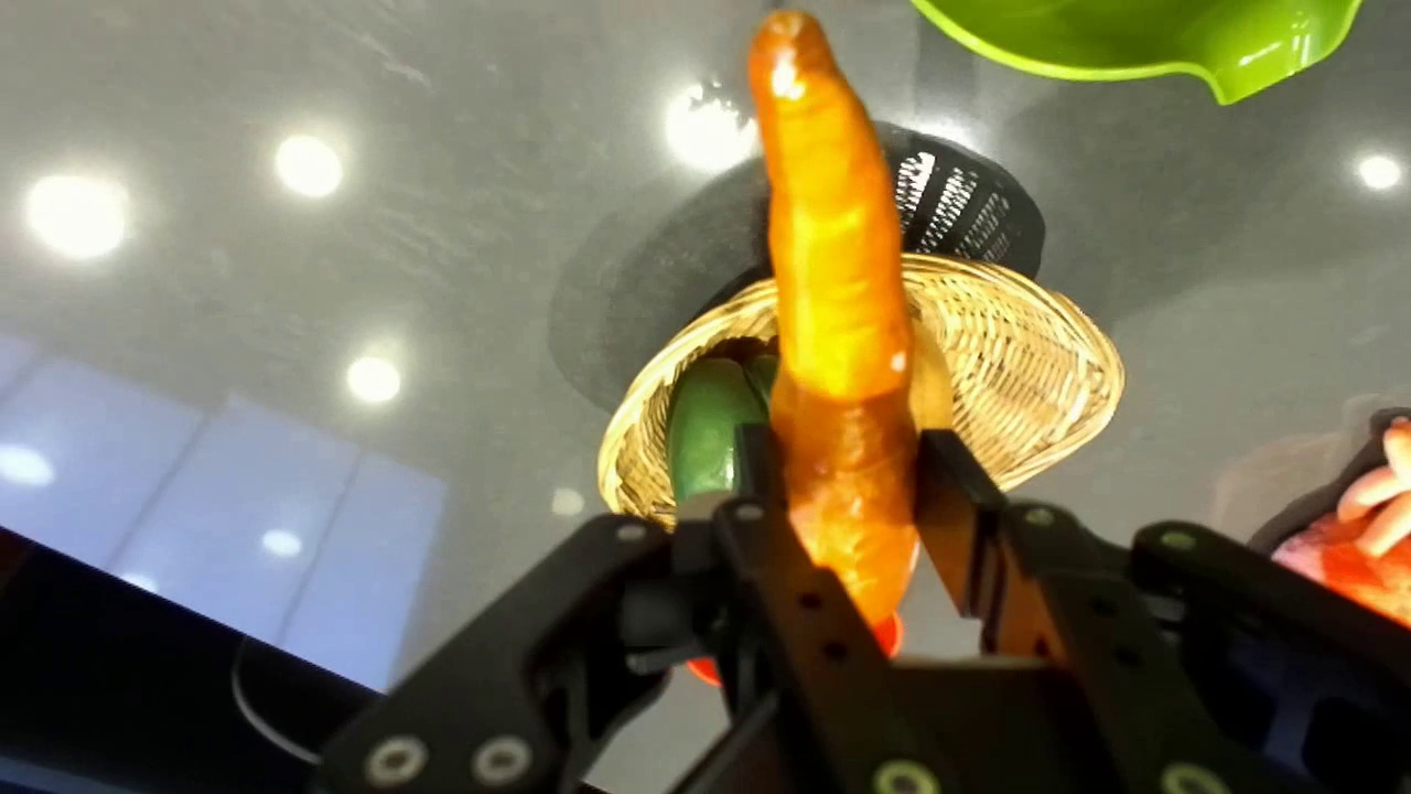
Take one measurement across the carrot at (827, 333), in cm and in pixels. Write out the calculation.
Real size ≈ 2.6 cm
Endpoints: (778, 337), (912, 328)
Size in the image = √((912 - 778)² + (337 - 328)²) = 134 px
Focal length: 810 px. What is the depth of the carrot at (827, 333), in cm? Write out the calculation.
Distance = focal length × real size / size in the image = 810 × 2.6 / 134 = 15.7 cm
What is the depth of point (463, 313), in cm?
41.1
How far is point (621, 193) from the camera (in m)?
0.368
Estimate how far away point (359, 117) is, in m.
0.344
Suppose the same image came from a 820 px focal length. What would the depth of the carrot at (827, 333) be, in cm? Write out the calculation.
Distance = focal length × real size / size in the image = 820 × 2.6 / 134 = 15.9 cm
